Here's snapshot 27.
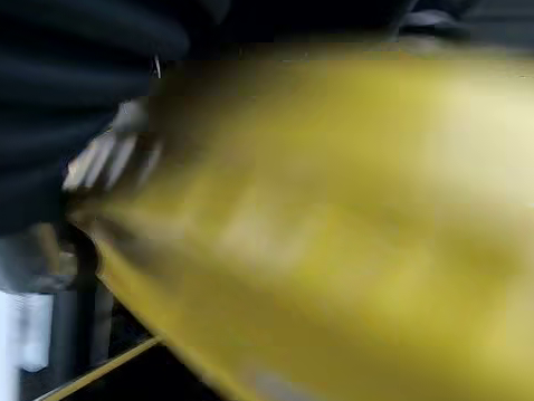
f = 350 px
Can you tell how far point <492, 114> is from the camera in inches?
2.5 in
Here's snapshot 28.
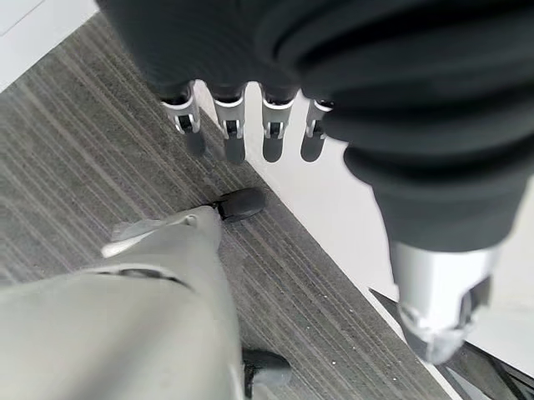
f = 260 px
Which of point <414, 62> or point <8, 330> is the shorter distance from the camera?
Point <414, 62>
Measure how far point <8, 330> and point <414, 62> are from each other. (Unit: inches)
6.9 in
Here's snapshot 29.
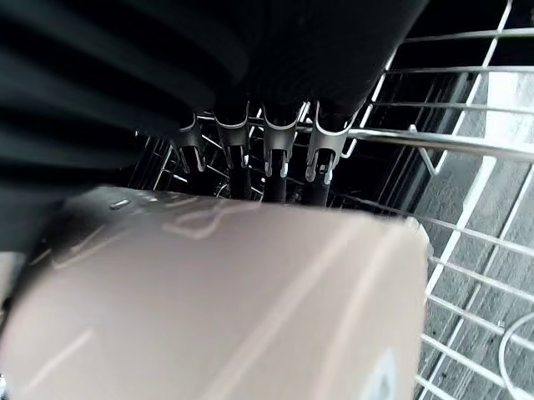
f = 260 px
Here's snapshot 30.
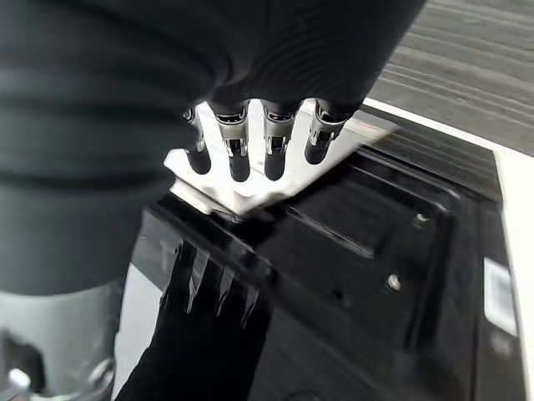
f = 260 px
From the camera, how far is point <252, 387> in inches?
4.2 in
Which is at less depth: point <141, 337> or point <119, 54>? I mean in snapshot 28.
Point <141, 337>
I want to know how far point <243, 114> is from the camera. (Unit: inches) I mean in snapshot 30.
5.2 in
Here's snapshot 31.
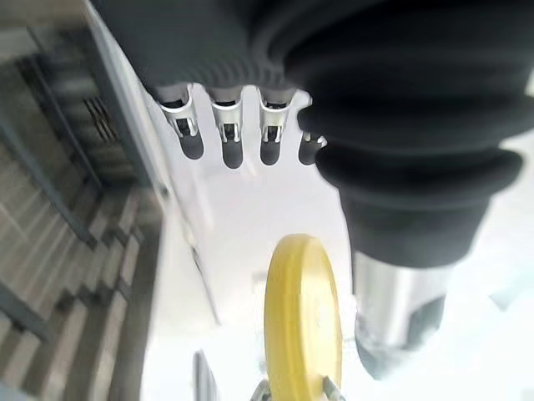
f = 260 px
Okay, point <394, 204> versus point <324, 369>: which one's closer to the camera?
Point <394, 204>
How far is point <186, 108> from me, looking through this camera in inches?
5.3 in
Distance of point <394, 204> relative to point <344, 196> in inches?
0.5 in
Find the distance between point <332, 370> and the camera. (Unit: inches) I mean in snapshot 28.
24.9 in
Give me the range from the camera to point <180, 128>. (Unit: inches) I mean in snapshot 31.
5.9 in
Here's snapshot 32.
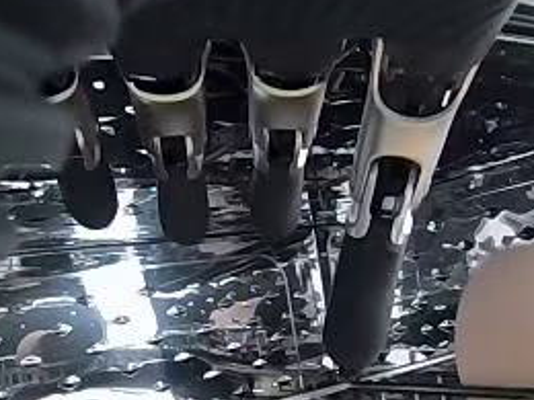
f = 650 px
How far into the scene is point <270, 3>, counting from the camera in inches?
3.3 in
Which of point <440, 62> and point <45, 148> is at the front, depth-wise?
Point <45, 148>
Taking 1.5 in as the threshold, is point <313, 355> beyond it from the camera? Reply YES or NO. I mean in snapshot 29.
YES
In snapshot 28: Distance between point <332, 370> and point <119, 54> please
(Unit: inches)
34.9 in
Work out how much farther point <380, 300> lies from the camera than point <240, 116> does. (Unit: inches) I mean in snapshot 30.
1.3 in
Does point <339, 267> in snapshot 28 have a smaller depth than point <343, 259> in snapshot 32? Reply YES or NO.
NO
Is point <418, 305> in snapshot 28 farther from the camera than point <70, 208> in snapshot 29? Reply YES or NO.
NO
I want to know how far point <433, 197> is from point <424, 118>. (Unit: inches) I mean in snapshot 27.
0.6 in
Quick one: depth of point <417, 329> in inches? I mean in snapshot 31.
2.8 in
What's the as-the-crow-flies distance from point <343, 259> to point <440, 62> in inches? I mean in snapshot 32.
2.3 in
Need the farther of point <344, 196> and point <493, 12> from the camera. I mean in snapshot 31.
Point <344, 196>
